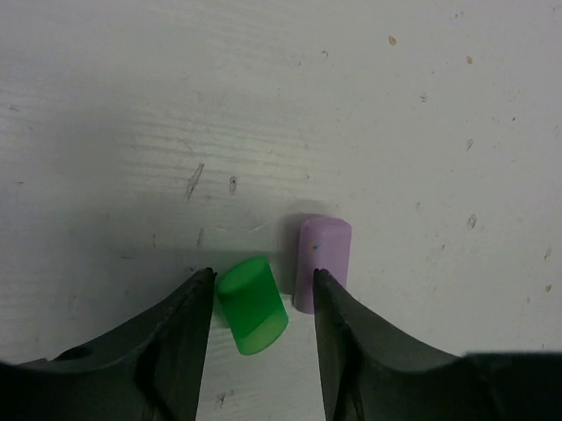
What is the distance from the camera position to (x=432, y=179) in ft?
0.649

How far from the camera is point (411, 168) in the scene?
19.0cm

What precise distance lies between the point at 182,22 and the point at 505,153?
0.642 ft

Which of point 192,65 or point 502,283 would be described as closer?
point 192,65

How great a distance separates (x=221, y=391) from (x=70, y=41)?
0.147m

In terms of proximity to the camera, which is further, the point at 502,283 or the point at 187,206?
the point at 502,283

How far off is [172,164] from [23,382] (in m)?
0.106

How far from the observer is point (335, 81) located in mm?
163

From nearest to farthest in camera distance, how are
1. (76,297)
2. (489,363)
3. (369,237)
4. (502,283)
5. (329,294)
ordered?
(489,363)
(329,294)
(76,297)
(369,237)
(502,283)

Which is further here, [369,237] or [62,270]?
[369,237]

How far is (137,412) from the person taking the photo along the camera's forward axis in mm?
67

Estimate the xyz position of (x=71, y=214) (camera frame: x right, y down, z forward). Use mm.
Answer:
(-71, 1, 127)

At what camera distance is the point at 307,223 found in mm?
156

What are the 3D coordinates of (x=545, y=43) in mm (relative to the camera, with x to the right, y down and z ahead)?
(162, -103, 222)

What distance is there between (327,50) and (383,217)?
0.084 m

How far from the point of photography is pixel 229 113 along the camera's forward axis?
145 mm

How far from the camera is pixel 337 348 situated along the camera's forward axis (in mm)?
90

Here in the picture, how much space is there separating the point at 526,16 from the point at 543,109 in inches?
2.26

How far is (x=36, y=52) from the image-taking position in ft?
0.383

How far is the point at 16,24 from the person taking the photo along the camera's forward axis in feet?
0.373

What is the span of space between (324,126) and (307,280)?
0.222 feet

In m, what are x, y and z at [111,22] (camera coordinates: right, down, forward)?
(-0.056, -0.063, 0.124)

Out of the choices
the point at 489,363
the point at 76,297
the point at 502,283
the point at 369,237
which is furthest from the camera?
the point at 502,283
